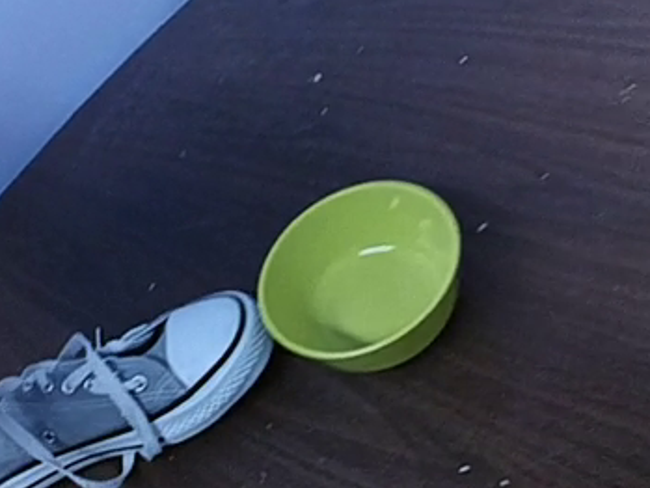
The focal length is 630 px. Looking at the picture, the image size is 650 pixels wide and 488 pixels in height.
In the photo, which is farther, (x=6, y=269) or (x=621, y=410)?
(x=6, y=269)

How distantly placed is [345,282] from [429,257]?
0.174ft

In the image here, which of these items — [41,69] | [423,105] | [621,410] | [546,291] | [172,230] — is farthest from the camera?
[41,69]

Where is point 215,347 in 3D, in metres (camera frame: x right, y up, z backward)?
(-0.062, -0.058, -0.352)

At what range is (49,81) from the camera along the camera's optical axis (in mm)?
768

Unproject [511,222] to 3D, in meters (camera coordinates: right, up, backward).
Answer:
(0.111, 0.013, -0.368)

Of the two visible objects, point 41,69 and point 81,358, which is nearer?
point 81,358

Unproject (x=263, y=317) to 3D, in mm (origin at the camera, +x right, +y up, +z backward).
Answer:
(-33, -39, -333)

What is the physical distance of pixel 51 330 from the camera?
495mm

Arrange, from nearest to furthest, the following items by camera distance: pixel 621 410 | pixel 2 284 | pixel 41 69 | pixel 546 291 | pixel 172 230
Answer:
1. pixel 621 410
2. pixel 546 291
3. pixel 172 230
4. pixel 2 284
5. pixel 41 69

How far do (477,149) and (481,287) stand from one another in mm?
113

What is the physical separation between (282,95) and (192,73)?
0.163 m

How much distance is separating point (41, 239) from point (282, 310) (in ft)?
1.193

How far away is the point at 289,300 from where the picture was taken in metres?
0.357

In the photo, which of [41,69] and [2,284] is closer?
[2,284]

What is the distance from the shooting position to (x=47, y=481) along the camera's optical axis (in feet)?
1.246

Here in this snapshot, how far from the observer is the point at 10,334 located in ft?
1.708

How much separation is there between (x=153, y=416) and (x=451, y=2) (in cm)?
43.9

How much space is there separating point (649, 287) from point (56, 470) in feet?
1.220

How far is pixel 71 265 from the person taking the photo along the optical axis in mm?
540

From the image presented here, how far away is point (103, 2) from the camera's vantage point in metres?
0.796

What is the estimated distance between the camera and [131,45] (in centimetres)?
84.8

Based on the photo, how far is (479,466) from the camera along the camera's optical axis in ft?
0.937
